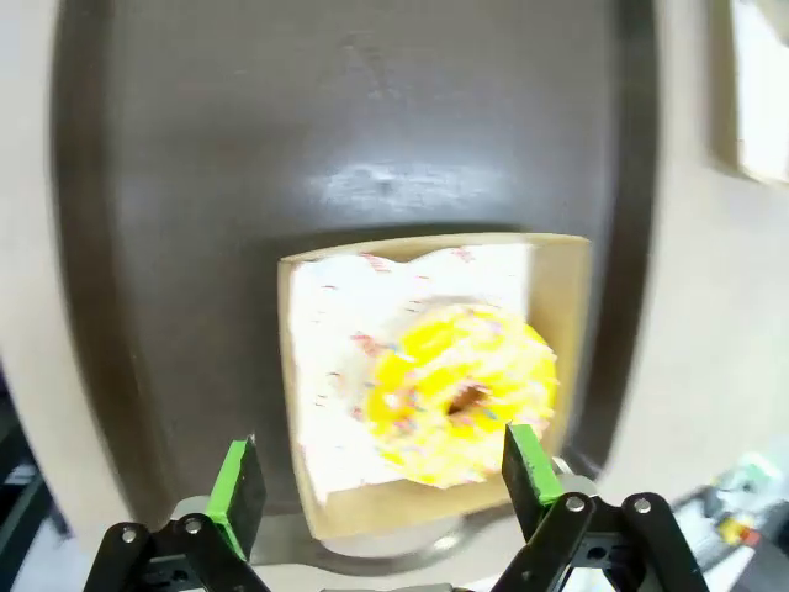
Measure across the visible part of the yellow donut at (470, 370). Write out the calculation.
Actual size ≈ 8.9 cm
Edges: (389, 459), (531, 328)
Apparent size = √((531 − 389)² + (459 − 328)²) = 193 px
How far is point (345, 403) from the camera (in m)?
0.210
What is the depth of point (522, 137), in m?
0.202
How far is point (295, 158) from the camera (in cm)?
18.3
